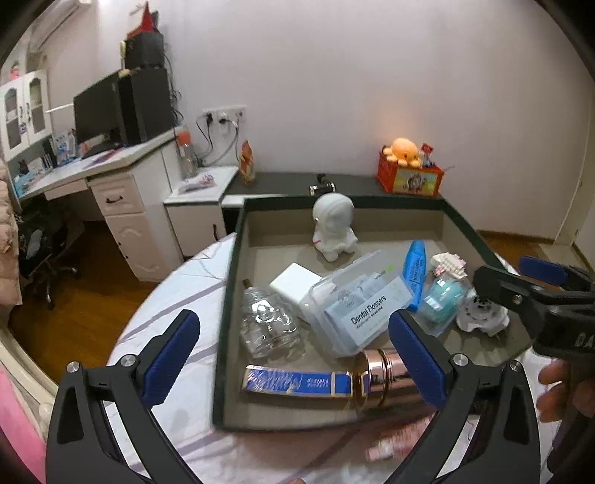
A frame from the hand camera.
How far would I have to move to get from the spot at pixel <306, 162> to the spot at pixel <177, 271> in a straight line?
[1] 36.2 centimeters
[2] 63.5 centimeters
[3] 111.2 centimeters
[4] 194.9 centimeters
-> 3
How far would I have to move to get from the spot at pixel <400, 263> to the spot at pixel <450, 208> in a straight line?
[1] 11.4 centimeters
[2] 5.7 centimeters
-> 1
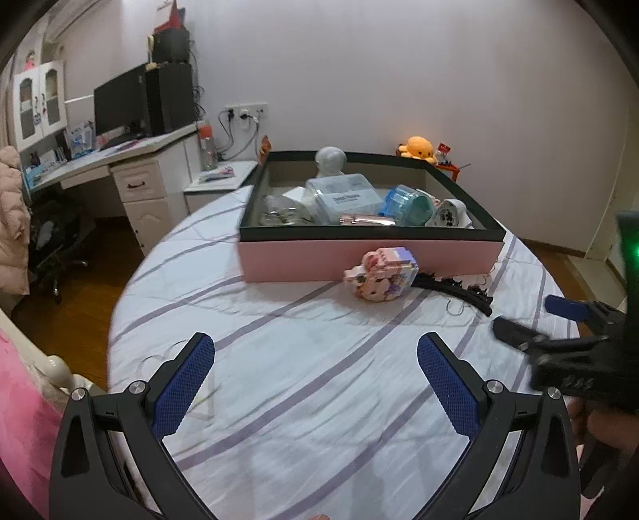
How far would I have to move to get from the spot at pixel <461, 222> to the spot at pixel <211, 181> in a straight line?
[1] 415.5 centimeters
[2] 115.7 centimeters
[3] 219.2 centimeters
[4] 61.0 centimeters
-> 2
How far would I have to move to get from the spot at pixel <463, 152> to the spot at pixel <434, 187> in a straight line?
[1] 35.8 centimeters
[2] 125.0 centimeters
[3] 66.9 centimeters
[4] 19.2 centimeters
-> 2
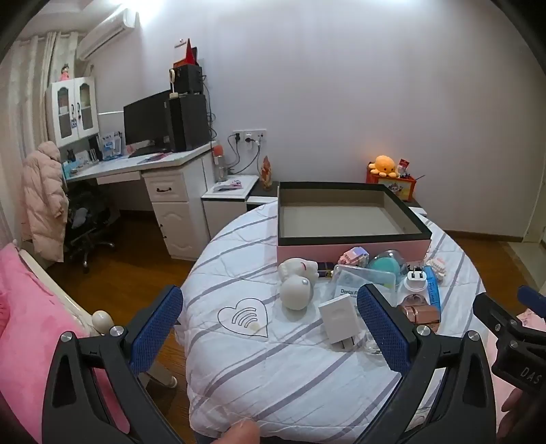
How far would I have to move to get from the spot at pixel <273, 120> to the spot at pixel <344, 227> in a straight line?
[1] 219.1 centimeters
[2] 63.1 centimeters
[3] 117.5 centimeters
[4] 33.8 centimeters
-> 3
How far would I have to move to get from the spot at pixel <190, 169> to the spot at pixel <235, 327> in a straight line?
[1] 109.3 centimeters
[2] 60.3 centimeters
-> 1
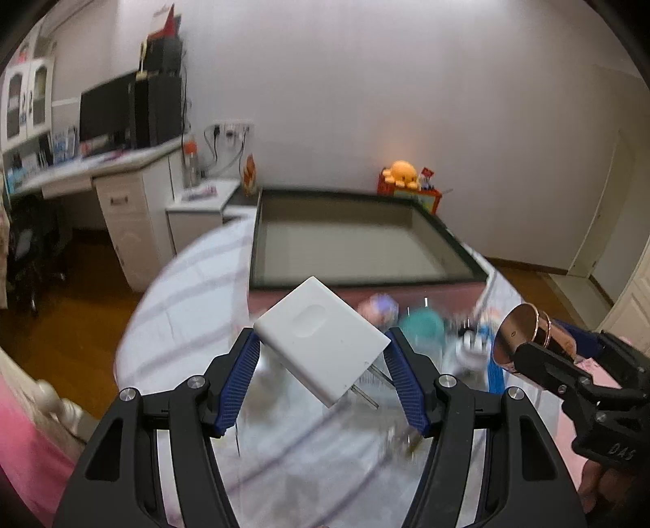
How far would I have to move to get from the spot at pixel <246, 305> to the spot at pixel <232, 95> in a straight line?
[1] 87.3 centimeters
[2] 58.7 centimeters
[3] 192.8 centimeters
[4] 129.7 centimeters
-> 4
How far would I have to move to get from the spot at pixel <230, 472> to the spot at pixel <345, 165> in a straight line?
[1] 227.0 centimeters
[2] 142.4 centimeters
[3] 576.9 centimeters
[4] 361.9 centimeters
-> 2
